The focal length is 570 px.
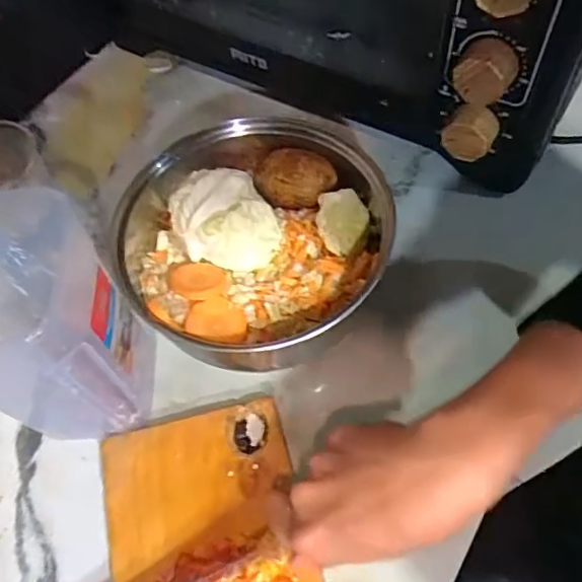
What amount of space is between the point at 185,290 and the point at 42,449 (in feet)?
0.539

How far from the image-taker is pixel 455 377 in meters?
0.429

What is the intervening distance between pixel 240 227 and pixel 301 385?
0.426 feet

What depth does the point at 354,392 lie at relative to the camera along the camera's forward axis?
0.435 meters

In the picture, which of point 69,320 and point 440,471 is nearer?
point 440,471

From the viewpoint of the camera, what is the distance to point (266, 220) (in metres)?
0.422

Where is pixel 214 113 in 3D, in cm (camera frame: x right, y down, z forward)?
(-8.1, -18.8, 59.7)

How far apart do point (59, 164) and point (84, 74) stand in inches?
4.77

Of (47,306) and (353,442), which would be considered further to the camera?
(47,306)

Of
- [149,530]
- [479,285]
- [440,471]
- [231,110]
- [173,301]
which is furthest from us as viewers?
[231,110]

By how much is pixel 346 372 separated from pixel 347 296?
0.062m

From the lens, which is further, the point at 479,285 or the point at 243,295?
the point at 479,285

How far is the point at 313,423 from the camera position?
0.434 m

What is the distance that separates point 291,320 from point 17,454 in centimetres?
23.0

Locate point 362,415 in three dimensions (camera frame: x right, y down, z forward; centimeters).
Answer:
(5.5, 9.5, 43.5)

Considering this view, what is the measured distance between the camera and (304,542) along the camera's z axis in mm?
309

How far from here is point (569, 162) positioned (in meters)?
0.526

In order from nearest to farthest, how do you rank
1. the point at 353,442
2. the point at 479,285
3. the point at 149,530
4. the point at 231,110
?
the point at 353,442 < the point at 149,530 < the point at 479,285 < the point at 231,110

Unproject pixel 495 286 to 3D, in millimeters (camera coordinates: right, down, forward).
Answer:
(169, -4, 467)

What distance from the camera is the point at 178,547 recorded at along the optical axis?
0.375 meters

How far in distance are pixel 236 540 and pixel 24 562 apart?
0.152m

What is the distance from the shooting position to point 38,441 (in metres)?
0.429

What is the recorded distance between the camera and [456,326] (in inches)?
17.74
